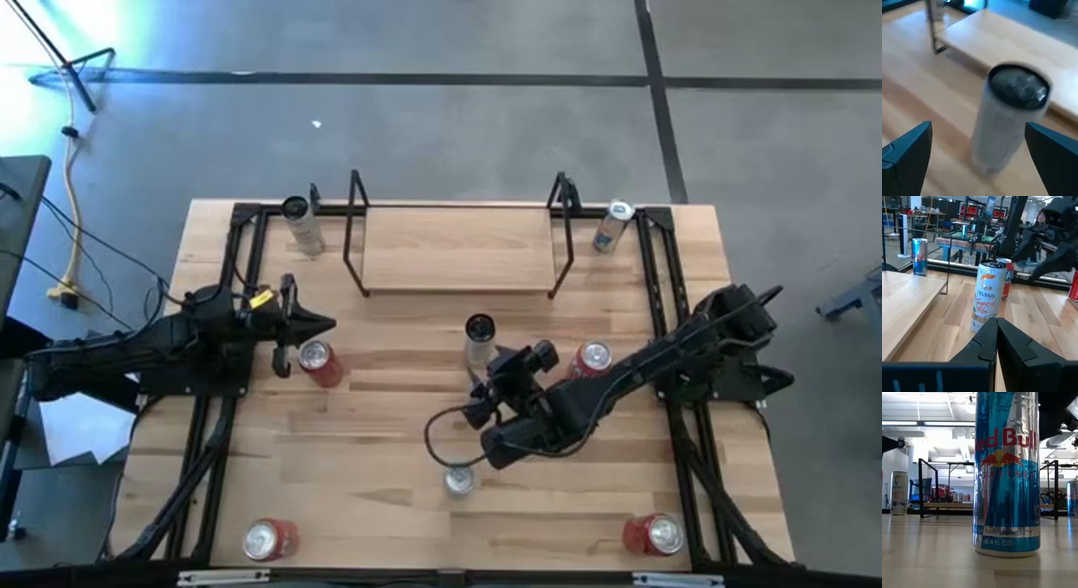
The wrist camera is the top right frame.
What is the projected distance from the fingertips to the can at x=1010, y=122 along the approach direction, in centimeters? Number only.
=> 3.1
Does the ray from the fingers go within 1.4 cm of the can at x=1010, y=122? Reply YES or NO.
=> NO
